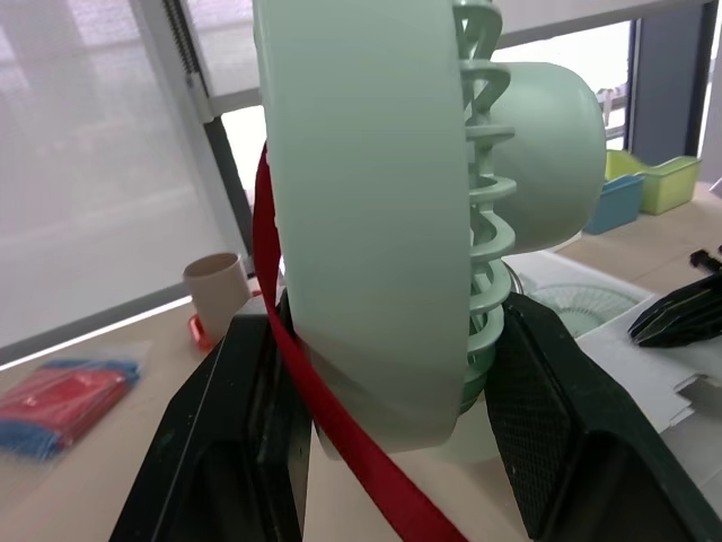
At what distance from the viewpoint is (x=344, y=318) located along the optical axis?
0.205 feet

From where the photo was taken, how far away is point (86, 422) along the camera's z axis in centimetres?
44.6

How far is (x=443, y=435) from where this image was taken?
78 millimetres

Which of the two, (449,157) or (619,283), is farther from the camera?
(619,283)

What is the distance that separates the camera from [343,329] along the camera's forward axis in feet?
0.207

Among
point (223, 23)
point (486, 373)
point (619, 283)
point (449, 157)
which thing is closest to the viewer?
point (449, 157)

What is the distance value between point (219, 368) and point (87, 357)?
25.04 inches

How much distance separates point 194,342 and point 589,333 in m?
0.466

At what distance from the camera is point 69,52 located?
2.085 ft

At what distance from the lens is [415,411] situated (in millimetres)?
72

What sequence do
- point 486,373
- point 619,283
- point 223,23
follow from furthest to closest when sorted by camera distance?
point 223,23
point 619,283
point 486,373

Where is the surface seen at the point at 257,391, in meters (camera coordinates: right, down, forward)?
(-0.014, 0.016, 0.061)

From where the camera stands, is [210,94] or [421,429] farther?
[210,94]

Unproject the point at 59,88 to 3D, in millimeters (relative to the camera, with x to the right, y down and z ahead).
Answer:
(-442, -266, 643)

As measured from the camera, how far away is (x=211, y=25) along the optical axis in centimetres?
69.2

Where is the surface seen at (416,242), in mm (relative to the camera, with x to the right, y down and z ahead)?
(8, -4, 60)

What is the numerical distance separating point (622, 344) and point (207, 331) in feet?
1.455

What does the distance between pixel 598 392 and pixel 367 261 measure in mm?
37

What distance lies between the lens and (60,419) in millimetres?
438

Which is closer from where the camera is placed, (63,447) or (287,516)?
(287,516)

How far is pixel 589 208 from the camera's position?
0.103 metres

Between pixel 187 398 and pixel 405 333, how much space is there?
31 mm

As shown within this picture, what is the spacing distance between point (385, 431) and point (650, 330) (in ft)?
0.914
